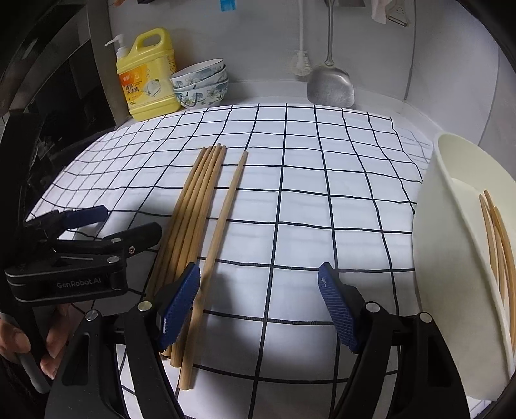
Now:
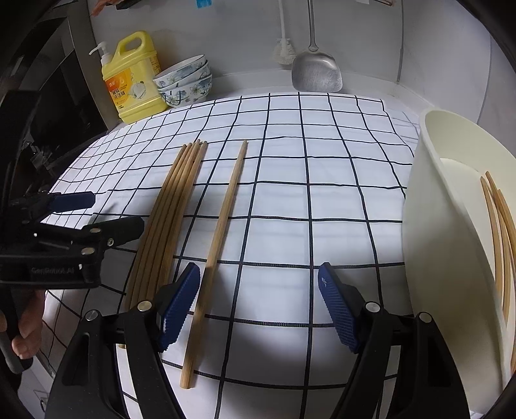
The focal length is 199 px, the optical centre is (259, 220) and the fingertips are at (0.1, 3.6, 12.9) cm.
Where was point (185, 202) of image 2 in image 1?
[207, 204]
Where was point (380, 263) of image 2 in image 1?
[393, 269]
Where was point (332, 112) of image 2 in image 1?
[346, 127]
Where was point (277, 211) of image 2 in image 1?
[301, 219]
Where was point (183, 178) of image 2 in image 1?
[206, 180]
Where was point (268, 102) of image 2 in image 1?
[285, 112]
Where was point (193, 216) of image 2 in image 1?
[217, 219]
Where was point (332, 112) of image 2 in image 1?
[345, 127]
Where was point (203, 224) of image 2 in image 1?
[228, 227]
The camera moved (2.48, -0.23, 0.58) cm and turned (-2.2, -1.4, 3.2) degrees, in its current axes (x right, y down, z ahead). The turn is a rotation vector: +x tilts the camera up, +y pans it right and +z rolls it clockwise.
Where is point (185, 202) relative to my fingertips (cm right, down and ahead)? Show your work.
Same point in image 1: (207, 204)
Lens distortion: too large to triangulate
Depth by eye: about 17.0 cm
Right of the camera: about -6.7 cm
Down from the camera: about -1.6 cm
Offset = (right, down, depth) - fingertips = (-6.7, -1.6, 17.0) - (0.1, 3.6, 12.9) = (-6.8, -5.2, 4.1) cm
Would the fingertips close on that exact spot? no
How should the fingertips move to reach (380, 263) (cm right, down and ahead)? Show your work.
Same point in image 1: (393, 269)
Lens distortion: too large to triangulate
Depth by eye: about 11.6 cm
Right of the camera: about 8.4 cm
Down from the camera: about 3.0 cm
Offset = (right, down, depth) - fingertips = (8.4, 3.0, 11.6) - (0.1, 3.6, 12.9) = (8.3, -0.6, -1.3) cm
Would the fingertips close on that exact spot? no
